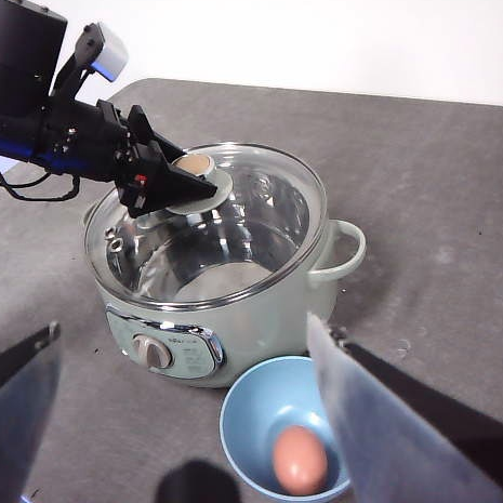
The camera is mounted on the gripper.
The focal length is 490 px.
Given the wrist camera frame, should the end effector be moved up or down to point directly at the plate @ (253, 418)?
(a) down
(b) up
=> a
Determine the lateral and vertical displacement of the end effector required to align it with the egg in the gripper's frame.
(a) right 3.4 inches, then down 8.8 inches
(b) right 3.4 inches, then up 8.8 inches
(c) left 3.4 inches, then down 8.8 inches
(d) left 3.4 inches, then up 8.8 inches
=> a
How far should I advance the hand so its fingertips are level with the plate?
(a) 15.7 inches
(b) 9.0 inches
=> b
Along the gripper's pointing direction, would the egg lie beyond a 4 inches advance?
(a) Yes
(b) No
=> a
is the plate more right than the gripper fingers
(a) No
(b) Yes
=> b
